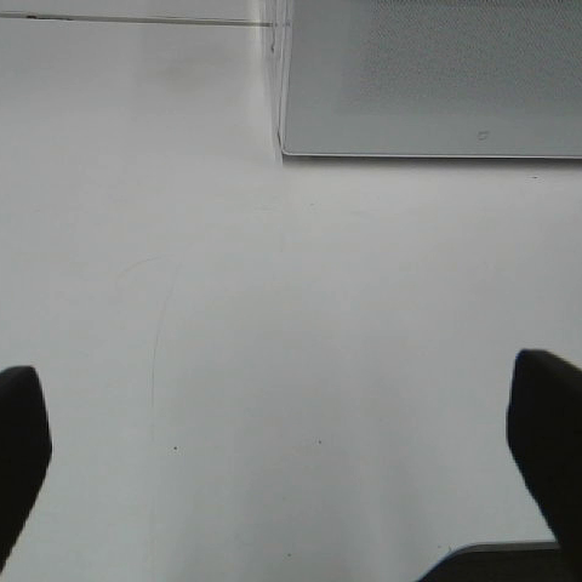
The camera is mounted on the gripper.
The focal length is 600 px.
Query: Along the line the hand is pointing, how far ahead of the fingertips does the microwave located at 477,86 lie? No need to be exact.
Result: roughly 41 cm
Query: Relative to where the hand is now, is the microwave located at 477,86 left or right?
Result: right
